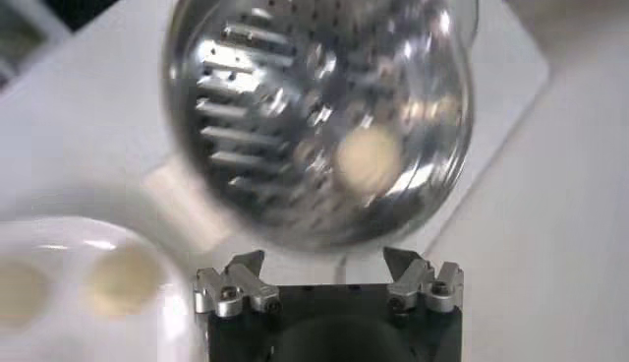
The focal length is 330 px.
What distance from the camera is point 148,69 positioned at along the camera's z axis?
0.443 meters

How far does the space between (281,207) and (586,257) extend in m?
0.693

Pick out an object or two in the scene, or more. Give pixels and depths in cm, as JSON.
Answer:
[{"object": "steamer", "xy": [319, 118], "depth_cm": 35.5}]

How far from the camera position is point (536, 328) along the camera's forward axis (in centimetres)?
62.5

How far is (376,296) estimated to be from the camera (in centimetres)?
15.5

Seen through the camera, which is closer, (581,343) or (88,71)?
(88,71)

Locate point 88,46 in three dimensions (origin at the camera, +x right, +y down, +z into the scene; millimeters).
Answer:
(-299, -180, 422)

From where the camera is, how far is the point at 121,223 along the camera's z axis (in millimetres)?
426

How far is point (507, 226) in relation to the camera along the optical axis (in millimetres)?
613

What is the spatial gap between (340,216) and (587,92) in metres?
0.692

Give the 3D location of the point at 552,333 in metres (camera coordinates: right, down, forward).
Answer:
(0.464, 0.294, 0.638)

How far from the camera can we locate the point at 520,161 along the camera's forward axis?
62.9 centimetres

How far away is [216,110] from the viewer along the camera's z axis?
0.323 m

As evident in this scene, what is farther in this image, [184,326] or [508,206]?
[508,206]

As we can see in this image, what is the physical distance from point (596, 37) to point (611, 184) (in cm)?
32.4

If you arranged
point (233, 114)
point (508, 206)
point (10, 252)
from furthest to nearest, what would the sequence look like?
point (508, 206) > point (10, 252) > point (233, 114)

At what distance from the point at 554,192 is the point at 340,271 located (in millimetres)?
480

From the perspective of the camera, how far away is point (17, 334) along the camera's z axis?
384 mm
